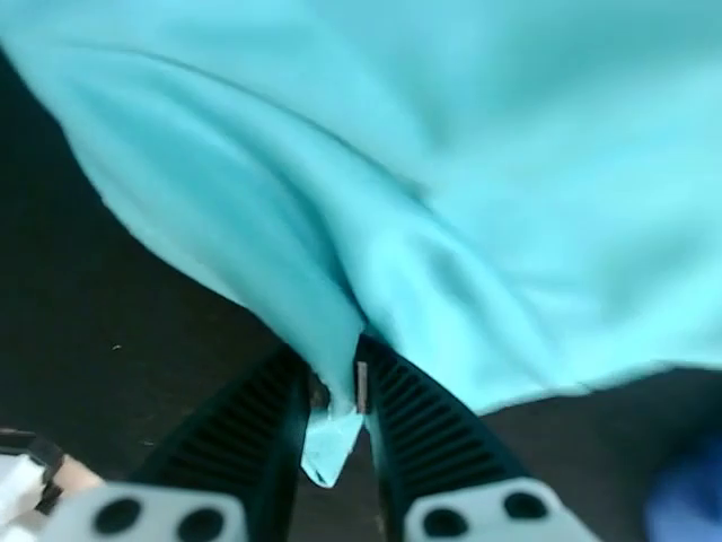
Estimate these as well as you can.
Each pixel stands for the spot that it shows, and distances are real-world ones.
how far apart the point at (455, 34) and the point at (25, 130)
The straight-line distance between the point at (455, 34) and the point at (25, 130) is 10.6 cm.
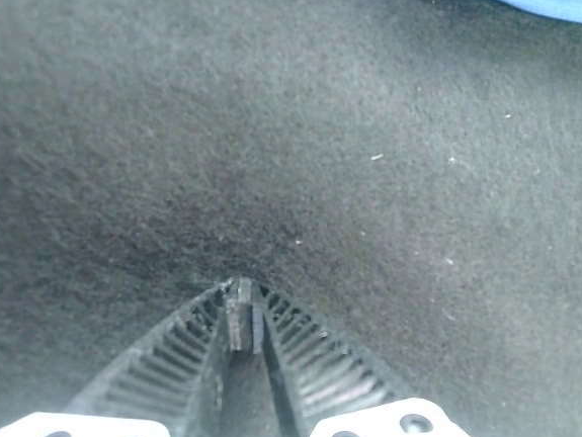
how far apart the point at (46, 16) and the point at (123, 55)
The straight-line distance between the point at (46, 16) and the point at (123, 55) is 2.1 cm.
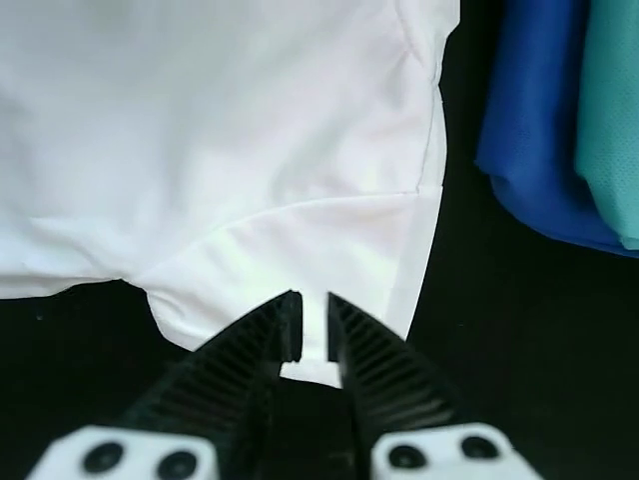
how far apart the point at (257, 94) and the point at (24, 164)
The straight-line distance between the point at (257, 94) and the point at (24, 164) is 11.5 cm.
